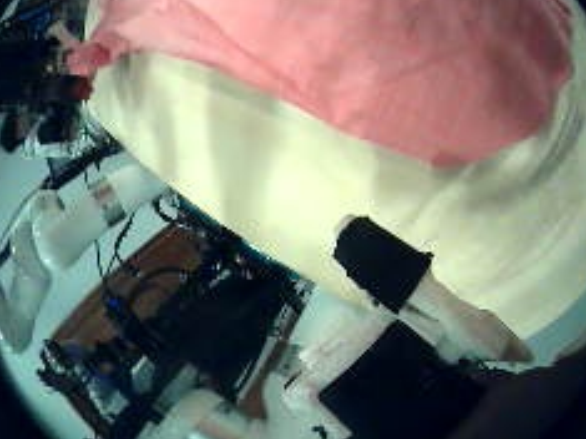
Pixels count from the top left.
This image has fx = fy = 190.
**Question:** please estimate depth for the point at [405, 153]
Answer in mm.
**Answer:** Around 102 mm

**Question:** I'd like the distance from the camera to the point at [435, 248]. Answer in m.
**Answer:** Around 0.138 m

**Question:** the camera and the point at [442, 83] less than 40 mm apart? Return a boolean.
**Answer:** False

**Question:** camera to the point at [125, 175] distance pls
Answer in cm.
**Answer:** Around 28.6 cm

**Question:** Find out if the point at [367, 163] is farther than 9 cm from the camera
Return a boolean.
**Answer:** True

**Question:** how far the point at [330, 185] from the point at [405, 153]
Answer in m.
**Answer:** Around 0.064 m

